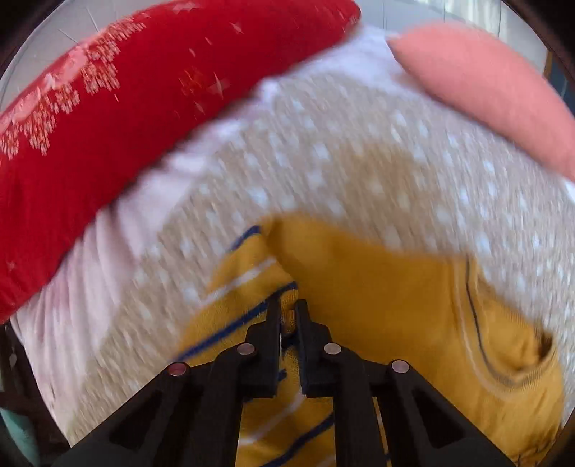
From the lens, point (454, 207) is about 14.9 centimeters away.
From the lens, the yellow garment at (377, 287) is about 12.4 centimeters away.
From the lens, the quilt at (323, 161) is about 18.5 centimeters away.
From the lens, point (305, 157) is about 19.0 centimeters away.
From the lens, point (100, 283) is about 17.7 centimeters away.
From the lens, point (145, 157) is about 19.5 centimeters away.
